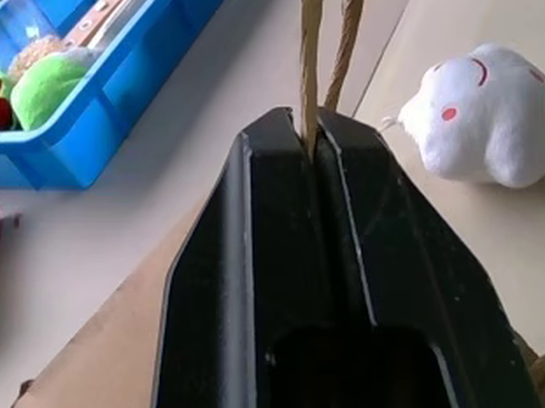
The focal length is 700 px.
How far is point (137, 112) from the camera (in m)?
0.505
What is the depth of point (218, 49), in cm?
53.4
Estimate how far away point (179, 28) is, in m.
0.542
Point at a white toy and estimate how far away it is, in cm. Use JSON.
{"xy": [496, 112], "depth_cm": 29.1}
